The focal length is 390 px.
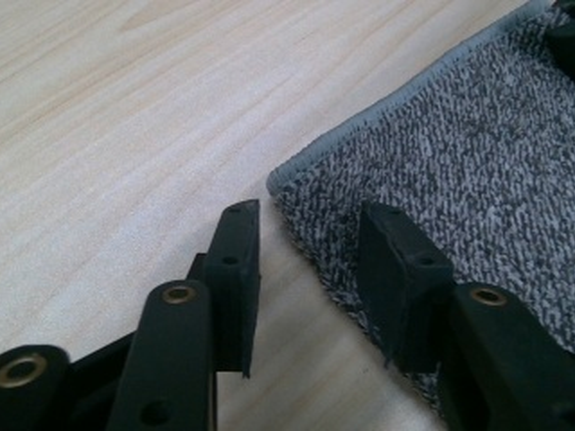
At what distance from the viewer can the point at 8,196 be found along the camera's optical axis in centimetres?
11.9

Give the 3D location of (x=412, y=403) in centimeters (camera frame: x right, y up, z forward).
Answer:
(3.3, -5.0, 10.4)

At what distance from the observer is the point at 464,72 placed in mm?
119

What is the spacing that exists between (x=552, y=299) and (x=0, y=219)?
151mm

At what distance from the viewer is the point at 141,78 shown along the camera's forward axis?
13.5 cm

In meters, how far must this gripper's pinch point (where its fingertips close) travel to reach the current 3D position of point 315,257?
0.01

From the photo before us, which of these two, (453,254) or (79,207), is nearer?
(453,254)

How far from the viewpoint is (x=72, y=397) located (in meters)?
0.06

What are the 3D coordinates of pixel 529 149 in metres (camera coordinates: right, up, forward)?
(0.064, 0.017, 0.104)

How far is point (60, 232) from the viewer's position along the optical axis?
0.380ft

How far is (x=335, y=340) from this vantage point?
4.26 inches

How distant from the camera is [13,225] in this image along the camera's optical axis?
116 mm

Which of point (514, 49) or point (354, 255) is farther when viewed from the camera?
point (514, 49)

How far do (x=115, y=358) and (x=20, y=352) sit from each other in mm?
14

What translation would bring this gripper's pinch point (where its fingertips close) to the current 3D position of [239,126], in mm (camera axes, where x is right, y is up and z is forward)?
(-23, 37, 16)

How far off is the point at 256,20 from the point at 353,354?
4.76 inches

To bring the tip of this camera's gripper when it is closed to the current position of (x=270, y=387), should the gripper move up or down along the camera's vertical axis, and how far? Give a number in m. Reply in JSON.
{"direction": "down", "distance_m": 0.038}

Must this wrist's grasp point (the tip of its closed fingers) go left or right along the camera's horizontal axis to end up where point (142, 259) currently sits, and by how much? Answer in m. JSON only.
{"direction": "left", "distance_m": 0.050}

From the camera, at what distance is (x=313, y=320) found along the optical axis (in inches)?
4.32

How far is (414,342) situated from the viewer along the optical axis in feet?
0.23

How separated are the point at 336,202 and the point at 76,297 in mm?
78

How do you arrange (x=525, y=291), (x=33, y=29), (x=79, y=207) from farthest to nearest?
(x=33, y=29), (x=79, y=207), (x=525, y=291)

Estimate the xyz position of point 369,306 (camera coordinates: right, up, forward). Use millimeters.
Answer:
(18, -20, 87)

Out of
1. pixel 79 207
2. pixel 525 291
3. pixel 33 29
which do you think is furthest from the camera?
pixel 33 29

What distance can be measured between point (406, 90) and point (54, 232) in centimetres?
11.7

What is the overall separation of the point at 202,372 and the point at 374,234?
4.6cm
